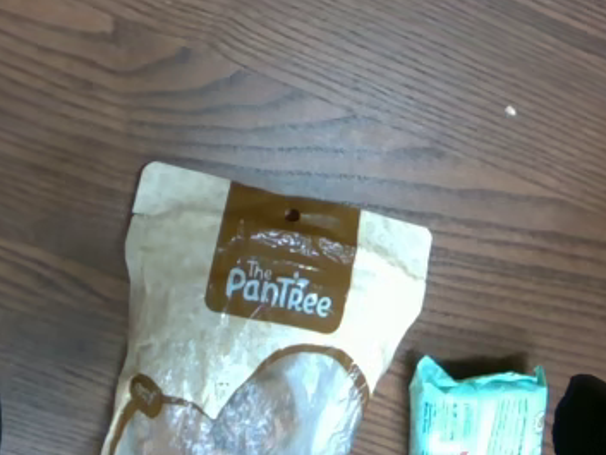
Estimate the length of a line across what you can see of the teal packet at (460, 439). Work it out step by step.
Real size ~ 7.0 cm
Opposite edges: (411, 436), (541, 445)
Size in the image = sqrt((541 - 411)**2 + (445 - 436)**2) = 130 px
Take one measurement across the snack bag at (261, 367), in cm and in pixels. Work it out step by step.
Real size ~ 12.5 cm
Opposite edges: (130, 342), (371, 388)
Size in the image = sqrt((371 - 130)**2 + (388 - 342)**2) = 245 px
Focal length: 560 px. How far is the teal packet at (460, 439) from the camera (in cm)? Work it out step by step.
Depth = focal length * real size / size in the image = 560 * 7.0 / 130 = 30.2 cm
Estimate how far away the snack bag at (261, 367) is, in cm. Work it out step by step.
Depth = focal length * real size / size in the image = 560 * 12.5 / 245 = 28.6 cm
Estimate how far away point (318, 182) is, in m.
0.299
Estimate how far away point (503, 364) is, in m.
0.320
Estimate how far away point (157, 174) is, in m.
0.278
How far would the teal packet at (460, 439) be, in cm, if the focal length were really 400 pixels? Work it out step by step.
Depth = focal length * real size / size in the image = 400 * 7.0 / 130 = 21.5 cm
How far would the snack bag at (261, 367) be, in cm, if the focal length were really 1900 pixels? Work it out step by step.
Depth = focal length * real size / size in the image = 1900 * 12.5 / 245 = 96.9 cm
